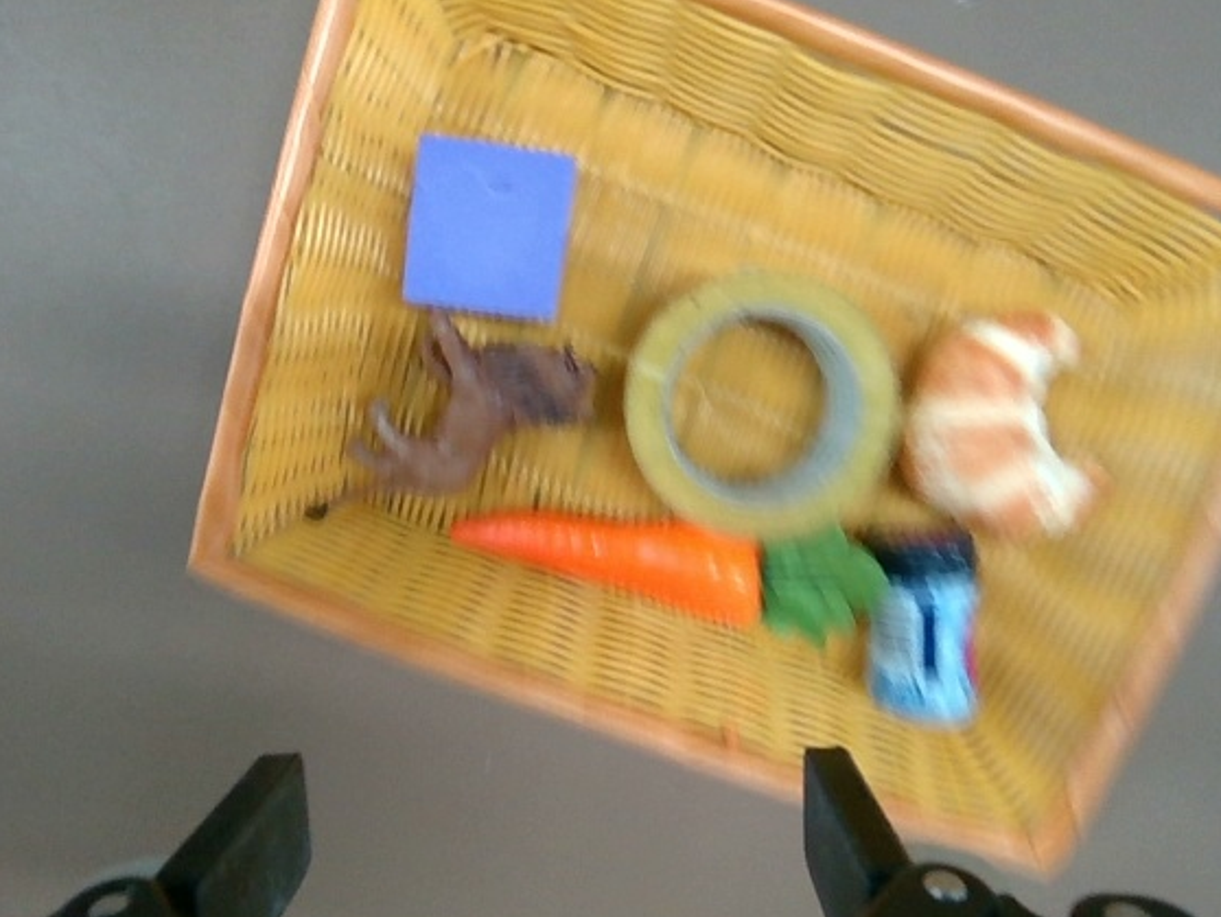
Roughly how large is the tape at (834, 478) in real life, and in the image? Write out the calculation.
Real span: about 11.3 cm
Opposite edges: (624, 405), (898, 405)
Apparent span = 898 - 624 = 274 px
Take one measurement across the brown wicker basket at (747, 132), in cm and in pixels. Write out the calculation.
Real span: about 28.5 cm
Opposite edges: (610, 730), (864, 33)
Apparent span = sqrt((864 - 610)^2 + (730 - 33)^2) = 742 px
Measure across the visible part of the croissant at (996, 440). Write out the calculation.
Real span: about 9.3 cm
Opposite edges: (973, 320), (1015, 537)
Apparent span = sqrt((1015 - 973)^2 + (537 - 320)^2) = 221 px
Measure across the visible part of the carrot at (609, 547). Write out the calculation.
Real span: about 12.4 cm
Opposite edges: (491, 515), (759, 588)
Apparent span = sqrt((759 - 491)^2 + (588 - 515)^2) = 278 px
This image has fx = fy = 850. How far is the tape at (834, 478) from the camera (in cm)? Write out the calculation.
Distance from the camera = focal length * real span / apparent span = 850 * 11.3 / 274 = 35.1 cm
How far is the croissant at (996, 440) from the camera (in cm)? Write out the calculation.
Distance from the camera = focal length * real span / apparent span = 850 * 9.3 / 221 = 35.8 cm
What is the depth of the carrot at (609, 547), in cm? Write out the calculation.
Distance from the camera = focal length * real span / apparent span = 850 * 12.4 / 278 = 37.9 cm
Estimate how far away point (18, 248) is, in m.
0.383
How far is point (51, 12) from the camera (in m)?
0.368
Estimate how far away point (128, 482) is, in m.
0.399
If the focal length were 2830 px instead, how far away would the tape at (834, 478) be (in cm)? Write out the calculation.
Distance from the camera = focal length * real span / apparent span = 2830 * 11.3 / 274 = 116.7 cm
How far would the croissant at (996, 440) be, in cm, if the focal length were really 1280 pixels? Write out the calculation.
Distance from the camera = focal length * real span / apparent span = 1280 * 9.3 / 221 = 53.9 cm
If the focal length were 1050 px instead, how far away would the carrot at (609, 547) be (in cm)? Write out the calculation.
Distance from the camera = focal length * real span / apparent span = 1050 * 12.4 / 278 = 46.8 cm
